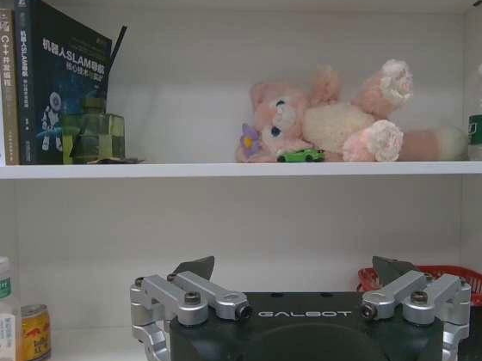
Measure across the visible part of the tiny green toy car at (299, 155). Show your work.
True size ≈ 7.4 cm
Edge pixels: (280, 155), (324, 155)
Apparent size = 324 − 280 = 44 px
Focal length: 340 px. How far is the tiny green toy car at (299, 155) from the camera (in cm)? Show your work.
Depth = focal length × true size ÷ apparent size = 340 × 7.4 ÷ 44 = 57.2 cm
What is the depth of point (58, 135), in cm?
56.7
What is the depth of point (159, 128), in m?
0.70
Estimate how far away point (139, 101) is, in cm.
69.9
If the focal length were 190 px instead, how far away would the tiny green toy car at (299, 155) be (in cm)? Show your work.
Depth = focal length × true size ÷ apparent size = 190 × 7.4 ÷ 44 = 32.0 cm
